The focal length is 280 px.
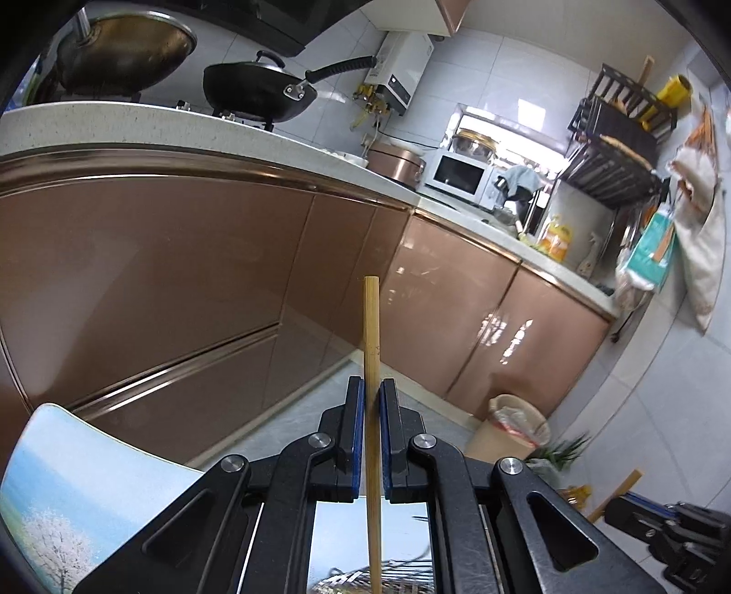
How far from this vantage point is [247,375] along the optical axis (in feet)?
1.96

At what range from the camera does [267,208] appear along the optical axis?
418 mm

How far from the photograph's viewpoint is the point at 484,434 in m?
0.88

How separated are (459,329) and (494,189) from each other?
0.79 meters

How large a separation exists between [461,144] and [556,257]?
2.653ft

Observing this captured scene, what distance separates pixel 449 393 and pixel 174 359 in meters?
1.02

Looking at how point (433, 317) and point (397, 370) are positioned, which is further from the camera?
point (397, 370)

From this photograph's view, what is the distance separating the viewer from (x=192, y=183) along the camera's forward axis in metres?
0.28

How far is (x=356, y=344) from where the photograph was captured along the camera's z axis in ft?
4.00

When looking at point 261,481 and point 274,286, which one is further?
point 274,286

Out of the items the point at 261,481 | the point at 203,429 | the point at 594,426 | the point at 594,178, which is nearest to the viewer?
the point at 261,481

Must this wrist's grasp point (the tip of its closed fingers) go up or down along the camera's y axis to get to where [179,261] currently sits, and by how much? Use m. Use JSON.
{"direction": "up", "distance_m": 0.104}

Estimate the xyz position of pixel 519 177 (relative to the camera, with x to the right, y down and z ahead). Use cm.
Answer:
(66.8, -60.2, 103.8)

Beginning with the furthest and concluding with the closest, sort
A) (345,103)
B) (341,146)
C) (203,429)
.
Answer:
(341,146), (345,103), (203,429)

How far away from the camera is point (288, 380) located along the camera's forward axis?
811 mm

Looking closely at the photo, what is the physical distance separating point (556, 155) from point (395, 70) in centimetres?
103.5

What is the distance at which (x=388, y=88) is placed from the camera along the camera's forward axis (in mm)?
1054

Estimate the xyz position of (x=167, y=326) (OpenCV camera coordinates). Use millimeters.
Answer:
(-305, 22, 343)

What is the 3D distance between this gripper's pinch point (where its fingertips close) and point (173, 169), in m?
0.33

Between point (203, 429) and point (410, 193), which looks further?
point (410, 193)

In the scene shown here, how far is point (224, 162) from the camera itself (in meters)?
0.30

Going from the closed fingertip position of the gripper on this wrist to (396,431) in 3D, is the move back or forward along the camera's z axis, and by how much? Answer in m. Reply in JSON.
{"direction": "back", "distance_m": 0.045}

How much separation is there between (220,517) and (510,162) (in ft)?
6.04

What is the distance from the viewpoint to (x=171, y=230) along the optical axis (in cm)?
28.3

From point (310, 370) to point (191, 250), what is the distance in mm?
662

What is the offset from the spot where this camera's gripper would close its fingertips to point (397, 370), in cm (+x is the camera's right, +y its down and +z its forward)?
(11.5, 22.2, 107.7)

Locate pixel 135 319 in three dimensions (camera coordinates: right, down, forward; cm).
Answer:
(-32.0, 1.1, 28.3)
